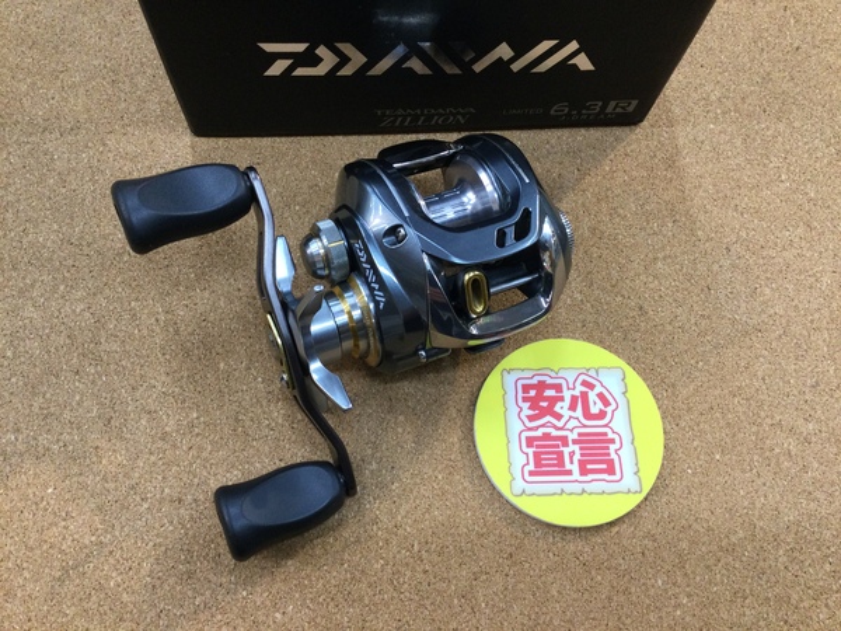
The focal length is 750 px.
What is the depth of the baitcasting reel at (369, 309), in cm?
22.0
